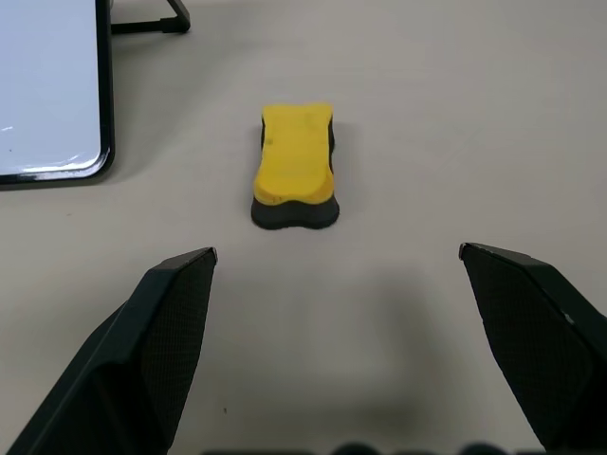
Input: how far away is the point at (24, 151) from the camera in this shot
Report lengths in cm.
Output: 17.6cm
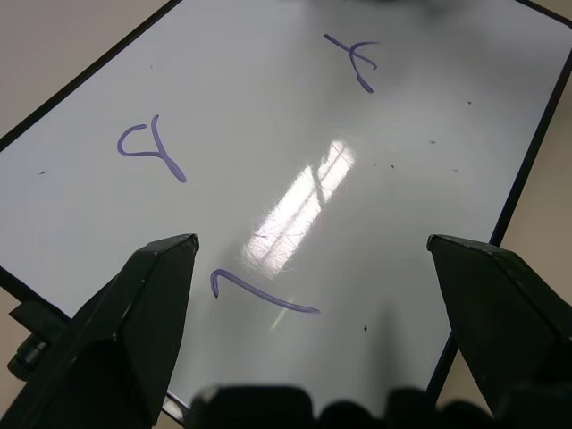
Input: how far away is the point at (372, 365) from the camera in this shot
Report lengths in cm.
Output: 12.8cm
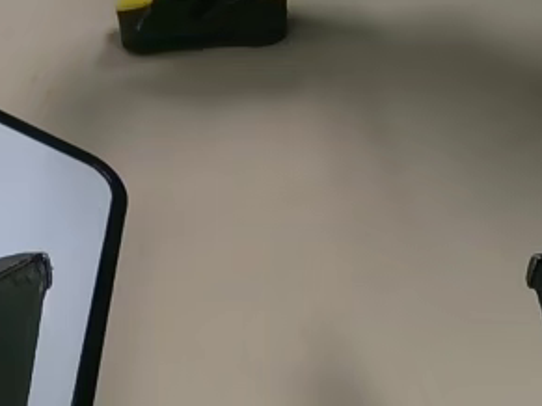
Input: how far away is the point at (379, 393) from the camera in this shot
Report lengths in cm.
Output: 16.5cm
